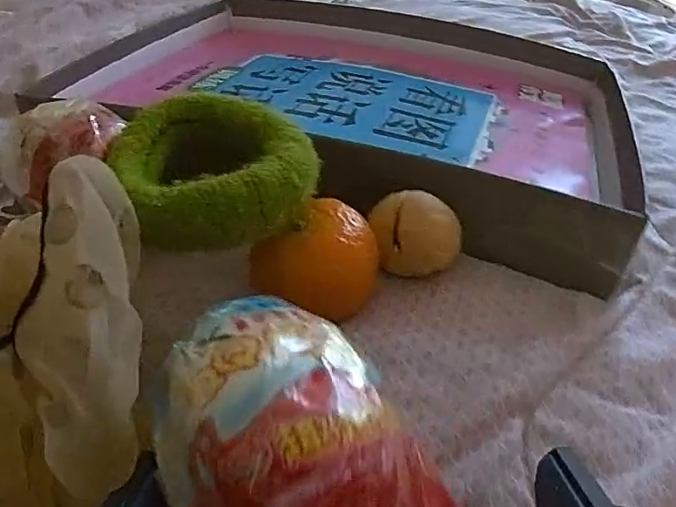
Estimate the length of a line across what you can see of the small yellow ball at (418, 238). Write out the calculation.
Actual span ≈ 3.0 cm
Edge pixels: (405, 190), (429, 276)
Apparent span = sqrt((429 - 405)^2 + (276 - 190)^2) = 89 px
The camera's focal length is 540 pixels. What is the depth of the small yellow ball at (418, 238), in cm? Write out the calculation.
Distance = focal length * actual span / apparent span = 540 * 3.0 / 89 = 18.2 cm
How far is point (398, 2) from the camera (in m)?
0.479
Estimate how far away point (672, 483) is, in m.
0.130
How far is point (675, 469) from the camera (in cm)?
13.4
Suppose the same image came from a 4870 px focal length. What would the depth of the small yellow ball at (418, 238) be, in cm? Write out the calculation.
Distance = focal length * actual span / apparent span = 4870 * 3.0 / 89 = 164.2 cm
